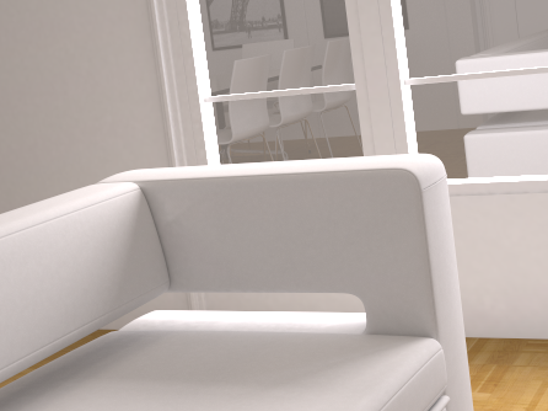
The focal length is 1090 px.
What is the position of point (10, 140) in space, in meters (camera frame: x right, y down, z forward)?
(-1.09, -0.27, 4.49)

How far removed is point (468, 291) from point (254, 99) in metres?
1.03

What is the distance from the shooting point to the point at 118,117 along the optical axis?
423cm

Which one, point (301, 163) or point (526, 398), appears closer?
point (301, 163)

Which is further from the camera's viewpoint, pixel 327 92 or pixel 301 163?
pixel 327 92

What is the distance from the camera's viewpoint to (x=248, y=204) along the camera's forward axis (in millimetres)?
2339

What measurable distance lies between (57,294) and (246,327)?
1.65ft

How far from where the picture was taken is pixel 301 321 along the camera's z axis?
2.45 meters

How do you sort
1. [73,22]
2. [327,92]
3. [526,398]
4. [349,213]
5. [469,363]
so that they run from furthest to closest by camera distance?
[73,22] > [327,92] > [469,363] > [526,398] > [349,213]

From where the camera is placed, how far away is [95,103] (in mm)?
4268

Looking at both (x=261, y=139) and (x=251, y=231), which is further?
(x=261, y=139)

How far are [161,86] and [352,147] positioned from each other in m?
0.77

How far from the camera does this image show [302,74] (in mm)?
3900

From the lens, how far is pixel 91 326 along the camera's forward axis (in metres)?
2.20

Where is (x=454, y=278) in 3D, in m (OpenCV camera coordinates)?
(0.38, 0.15, 2.31)

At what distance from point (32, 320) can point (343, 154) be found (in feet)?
6.61

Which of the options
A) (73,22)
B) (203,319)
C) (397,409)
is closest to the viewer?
(397,409)

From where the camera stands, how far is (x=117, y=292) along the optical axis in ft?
7.49

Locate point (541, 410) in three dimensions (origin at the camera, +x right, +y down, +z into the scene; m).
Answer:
(0.74, 0.56, 3.09)

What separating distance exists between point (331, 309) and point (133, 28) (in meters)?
1.29

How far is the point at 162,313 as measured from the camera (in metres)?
2.68

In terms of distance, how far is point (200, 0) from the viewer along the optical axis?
4017 millimetres

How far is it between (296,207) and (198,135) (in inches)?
73.1
